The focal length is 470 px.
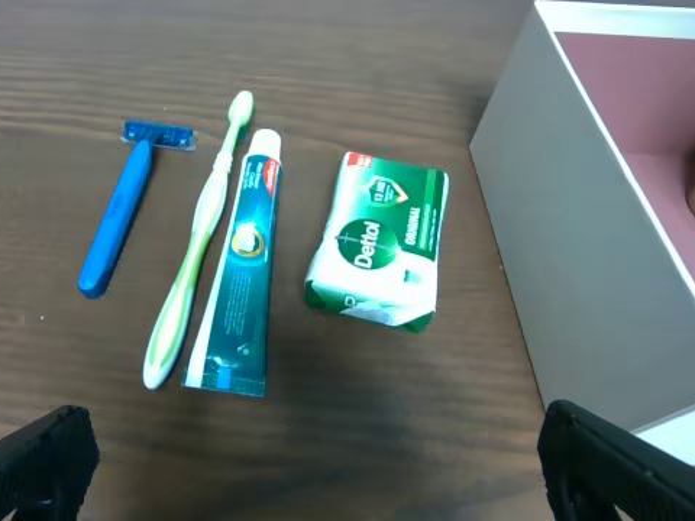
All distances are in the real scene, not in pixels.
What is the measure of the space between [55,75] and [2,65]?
4.0cm

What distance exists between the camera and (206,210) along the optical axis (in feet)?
0.775

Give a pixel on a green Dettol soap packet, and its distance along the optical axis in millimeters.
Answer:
[378,238], 216 millimeters

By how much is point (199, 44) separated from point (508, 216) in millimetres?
249

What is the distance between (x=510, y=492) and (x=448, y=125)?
22.0 cm

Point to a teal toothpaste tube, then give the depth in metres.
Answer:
(238, 275), 0.213 metres

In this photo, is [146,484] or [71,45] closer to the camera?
[146,484]

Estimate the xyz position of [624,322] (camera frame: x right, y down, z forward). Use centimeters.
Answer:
(9.2, 2.1, 16.5)

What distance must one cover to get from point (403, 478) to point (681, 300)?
11.4cm

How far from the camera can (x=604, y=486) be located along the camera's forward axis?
0.079m

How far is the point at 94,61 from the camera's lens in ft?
1.015

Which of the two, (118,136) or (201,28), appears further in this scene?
(201,28)

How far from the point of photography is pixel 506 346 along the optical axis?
22.8 centimetres

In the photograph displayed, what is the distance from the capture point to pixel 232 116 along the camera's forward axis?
0.905 ft

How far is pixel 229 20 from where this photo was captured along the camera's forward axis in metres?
0.357

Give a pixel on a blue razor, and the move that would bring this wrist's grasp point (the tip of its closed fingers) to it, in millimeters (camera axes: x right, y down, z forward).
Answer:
[115, 217], offset (-107, -55, 130)

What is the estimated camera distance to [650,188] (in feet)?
0.986

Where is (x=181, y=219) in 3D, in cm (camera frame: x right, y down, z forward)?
(-8.9, -2.2, 24.4)

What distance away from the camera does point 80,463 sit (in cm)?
8.6

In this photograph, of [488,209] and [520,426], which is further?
[488,209]

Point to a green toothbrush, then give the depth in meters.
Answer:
[194,248], 0.224 meters
